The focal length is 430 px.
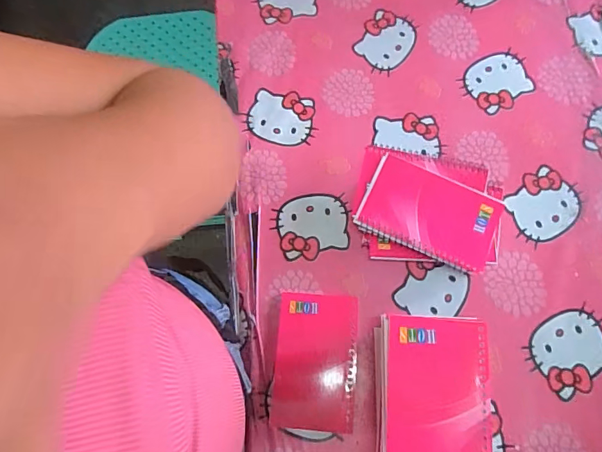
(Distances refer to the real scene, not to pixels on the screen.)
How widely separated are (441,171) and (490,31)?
237 mm

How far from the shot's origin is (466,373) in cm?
34.4

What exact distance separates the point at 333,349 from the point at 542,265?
0.797 ft

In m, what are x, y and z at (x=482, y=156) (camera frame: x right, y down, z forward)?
(0.211, -0.080, 0.496)

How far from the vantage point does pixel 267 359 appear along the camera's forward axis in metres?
0.434

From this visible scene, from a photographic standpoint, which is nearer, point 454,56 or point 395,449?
point 395,449

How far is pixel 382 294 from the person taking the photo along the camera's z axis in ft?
1.475

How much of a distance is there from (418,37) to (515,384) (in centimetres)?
42.7

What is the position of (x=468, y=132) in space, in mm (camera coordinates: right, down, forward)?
(199, -111, 504)

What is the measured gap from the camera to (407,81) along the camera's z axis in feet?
1.738

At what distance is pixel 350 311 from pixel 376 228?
0.090 m

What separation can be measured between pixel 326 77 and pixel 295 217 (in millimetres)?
189

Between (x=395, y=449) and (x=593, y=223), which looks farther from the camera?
(x=593, y=223)

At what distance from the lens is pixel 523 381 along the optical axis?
42.2cm

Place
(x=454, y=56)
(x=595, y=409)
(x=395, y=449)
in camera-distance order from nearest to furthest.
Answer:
(x=395, y=449)
(x=595, y=409)
(x=454, y=56)

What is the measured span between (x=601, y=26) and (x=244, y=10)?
0.462 meters

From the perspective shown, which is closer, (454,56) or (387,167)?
(387,167)

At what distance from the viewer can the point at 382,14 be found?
0.558 meters

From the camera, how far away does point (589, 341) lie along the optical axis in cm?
43.0

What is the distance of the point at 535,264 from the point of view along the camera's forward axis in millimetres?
457

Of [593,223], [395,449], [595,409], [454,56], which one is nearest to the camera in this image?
[395,449]

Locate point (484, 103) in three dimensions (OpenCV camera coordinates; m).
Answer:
(0.223, -0.150, 0.518)

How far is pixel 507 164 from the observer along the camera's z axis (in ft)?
1.616
